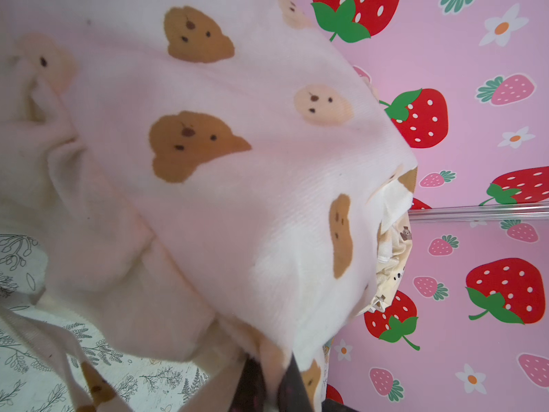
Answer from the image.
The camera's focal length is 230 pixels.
the surface at column 56, row 129 distance from lens: 11 cm.
the surface at column 256, row 121 distance from lens: 12 cm.
the surface at column 485, row 255 distance from lens: 70 cm.
the surface at column 397, row 48 distance from lens: 49 cm.
the surface at column 80, row 148 distance from lens: 10 cm.
the surface at column 505, row 114 distance from lens: 53 cm.
depth of the surface at column 66, row 56: 11 cm.
3D dist the surface at column 505, row 114 to the surface at column 485, row 255: 40 cm.
